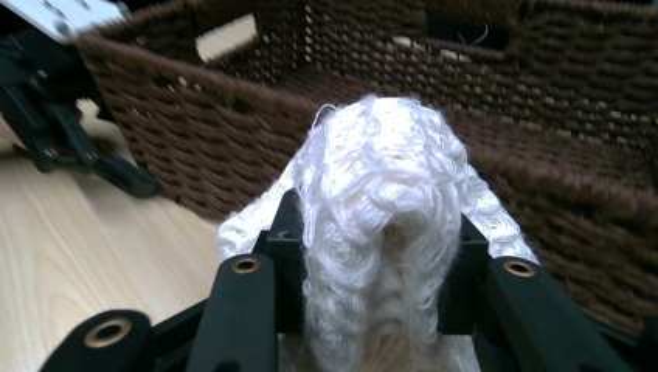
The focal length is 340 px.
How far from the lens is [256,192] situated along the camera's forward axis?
194mm

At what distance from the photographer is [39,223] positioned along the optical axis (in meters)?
0.246

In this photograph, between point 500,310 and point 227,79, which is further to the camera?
point 227,79

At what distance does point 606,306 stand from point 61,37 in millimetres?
306

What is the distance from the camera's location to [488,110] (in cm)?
35.4

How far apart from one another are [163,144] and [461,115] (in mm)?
289

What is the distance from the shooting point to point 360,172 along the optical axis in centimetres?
7.1

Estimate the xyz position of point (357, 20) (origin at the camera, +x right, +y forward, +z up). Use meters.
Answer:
(0.032, 0.365, 0.179)

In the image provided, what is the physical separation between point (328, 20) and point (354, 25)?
0.033 metres

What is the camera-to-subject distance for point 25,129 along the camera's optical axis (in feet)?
0.710

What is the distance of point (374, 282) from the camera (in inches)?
2.80

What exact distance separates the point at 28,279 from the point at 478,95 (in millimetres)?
402

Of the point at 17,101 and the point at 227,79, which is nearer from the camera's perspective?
the point at 227,79

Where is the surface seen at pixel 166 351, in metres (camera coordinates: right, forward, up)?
(-0.030, 0.061, -0.030)

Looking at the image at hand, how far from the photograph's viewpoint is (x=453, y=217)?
0.072 m

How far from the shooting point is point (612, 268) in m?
0.115

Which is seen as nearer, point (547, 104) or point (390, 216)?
point (390, 216)

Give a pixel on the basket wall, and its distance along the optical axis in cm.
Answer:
(194, 132), 19.0 cm
